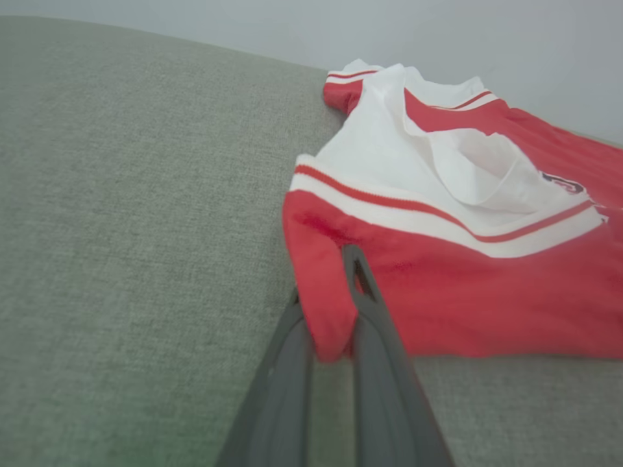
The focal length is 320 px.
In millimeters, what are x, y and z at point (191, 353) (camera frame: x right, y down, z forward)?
(-40, 41, 106)

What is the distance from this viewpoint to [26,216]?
0.420 ft

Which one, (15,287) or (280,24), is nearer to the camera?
(15,287)

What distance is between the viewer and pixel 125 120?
0.581ft

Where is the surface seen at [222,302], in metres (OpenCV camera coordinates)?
(-0.033, 0.026, 0.118)

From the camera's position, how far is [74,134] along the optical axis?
0.163 m

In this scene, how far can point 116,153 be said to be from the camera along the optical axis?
6.25 inches

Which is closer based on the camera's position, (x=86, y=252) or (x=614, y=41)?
(x=86, y=252)

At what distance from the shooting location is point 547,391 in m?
0.115

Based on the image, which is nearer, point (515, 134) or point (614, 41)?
point (515, 134)

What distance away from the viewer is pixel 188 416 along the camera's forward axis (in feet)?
0.313

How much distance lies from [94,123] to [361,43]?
369mm

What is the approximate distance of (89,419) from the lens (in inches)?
3.57

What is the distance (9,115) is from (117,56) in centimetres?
9.1

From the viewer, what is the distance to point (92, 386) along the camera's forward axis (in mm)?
96

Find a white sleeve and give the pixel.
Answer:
[434,168]

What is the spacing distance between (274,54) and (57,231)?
40.0cm

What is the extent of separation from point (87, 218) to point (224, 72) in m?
0.156
